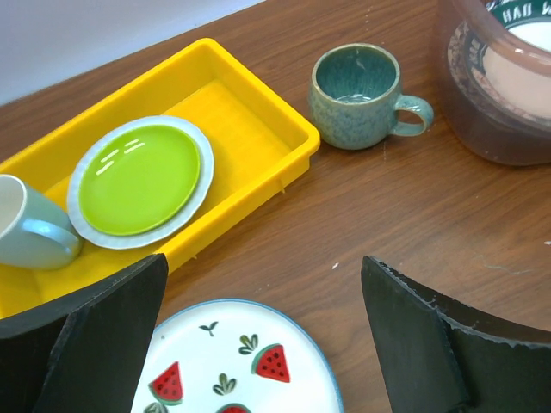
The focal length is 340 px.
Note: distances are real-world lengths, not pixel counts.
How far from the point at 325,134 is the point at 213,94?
195 mm

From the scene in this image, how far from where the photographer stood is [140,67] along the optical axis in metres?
0.542

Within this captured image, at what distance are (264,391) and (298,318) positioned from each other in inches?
2.86

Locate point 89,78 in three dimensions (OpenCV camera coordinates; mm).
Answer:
(-317, -216, 550)

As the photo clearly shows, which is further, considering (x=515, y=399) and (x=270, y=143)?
(x=270, y=143)

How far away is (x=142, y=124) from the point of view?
0.426 metres

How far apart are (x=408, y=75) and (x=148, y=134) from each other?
0.353 m

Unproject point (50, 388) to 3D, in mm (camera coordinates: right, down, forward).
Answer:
(-51, 39, 73)

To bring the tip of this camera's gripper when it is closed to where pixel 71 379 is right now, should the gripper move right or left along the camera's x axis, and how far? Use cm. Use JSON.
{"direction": "left", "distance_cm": 4.2}

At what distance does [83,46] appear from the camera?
552 millimetres

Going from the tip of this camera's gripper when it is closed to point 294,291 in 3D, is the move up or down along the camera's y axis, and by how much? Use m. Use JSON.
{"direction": "down", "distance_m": 0.061}

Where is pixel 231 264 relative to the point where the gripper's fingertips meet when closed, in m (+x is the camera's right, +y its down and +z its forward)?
(-0.047, 0.037, 0.223)

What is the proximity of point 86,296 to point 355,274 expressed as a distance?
0.288m

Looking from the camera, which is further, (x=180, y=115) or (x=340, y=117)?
(x=180, y=115)

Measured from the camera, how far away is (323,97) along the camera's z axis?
1.142 feet

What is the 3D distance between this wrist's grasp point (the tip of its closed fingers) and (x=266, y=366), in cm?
19.5

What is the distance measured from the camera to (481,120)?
0.349m

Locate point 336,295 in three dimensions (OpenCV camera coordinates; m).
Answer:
(0.056, 0.088, 0.340)

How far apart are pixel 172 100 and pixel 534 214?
0.467 meters

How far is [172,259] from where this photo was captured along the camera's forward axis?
1.123 ft

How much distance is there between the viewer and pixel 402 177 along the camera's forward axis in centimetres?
38.7

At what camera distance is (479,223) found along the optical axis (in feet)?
1.152

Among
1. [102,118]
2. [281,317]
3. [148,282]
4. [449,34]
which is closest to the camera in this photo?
[148,282]

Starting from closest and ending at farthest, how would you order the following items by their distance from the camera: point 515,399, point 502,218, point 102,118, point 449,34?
point 515,399, point 502,218, point 449,34, point 102,118

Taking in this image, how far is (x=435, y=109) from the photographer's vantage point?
0.422m

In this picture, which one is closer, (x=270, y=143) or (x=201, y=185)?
(x=201, y=185)

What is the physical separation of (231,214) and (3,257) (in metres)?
0.223
